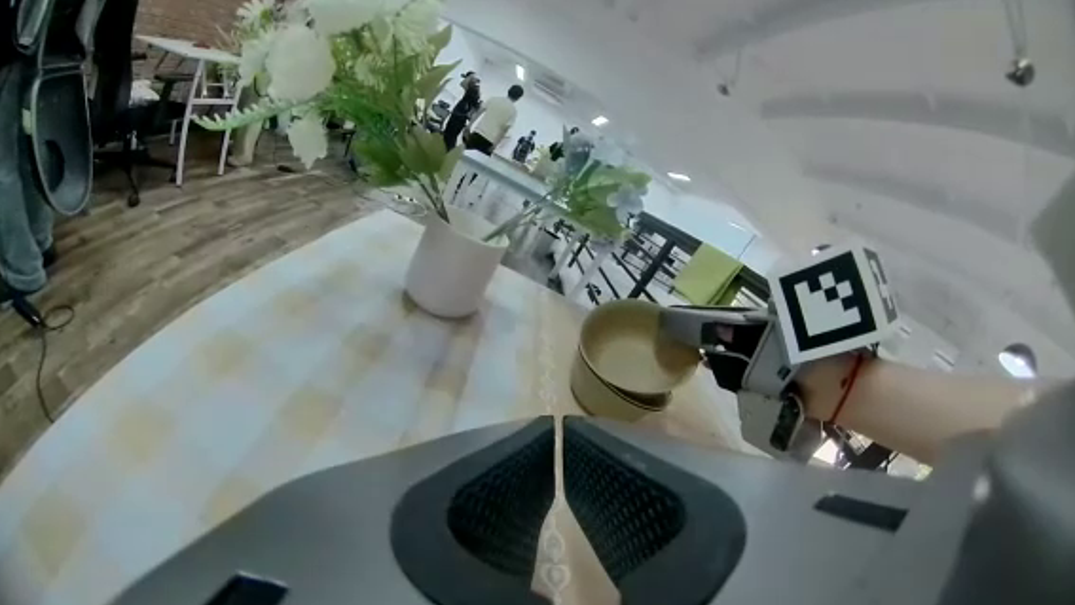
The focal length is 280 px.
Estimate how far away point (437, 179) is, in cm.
21.7
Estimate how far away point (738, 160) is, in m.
3.339
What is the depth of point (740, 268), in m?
1.002
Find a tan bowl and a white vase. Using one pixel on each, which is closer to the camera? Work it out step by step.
Tan bowl: at (624, 346), depth ≈ 28.3 cm
White vase: at (452, 272), depth ≈ 24.9 cm
Depths: 24.9 < 28.3
Closer to the camera: white vase
